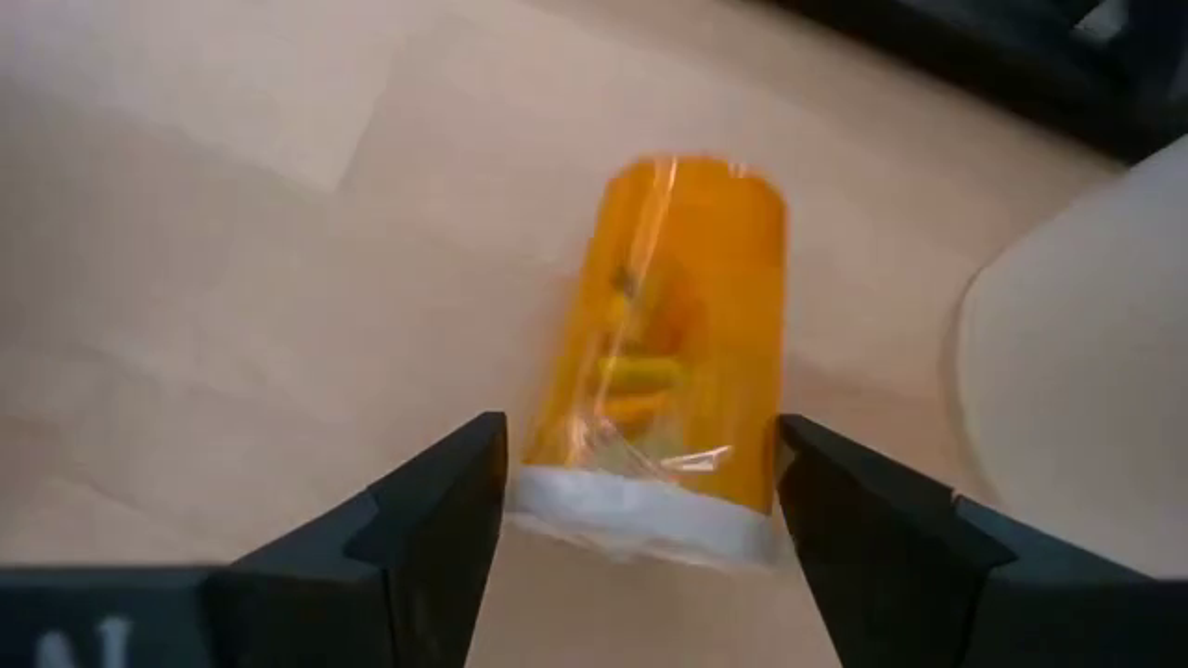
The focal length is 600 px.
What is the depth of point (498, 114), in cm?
14.1
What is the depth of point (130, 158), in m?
0.12
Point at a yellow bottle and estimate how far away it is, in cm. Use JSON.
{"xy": [650, 457], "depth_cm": 8.8}
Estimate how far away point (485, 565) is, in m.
0.09
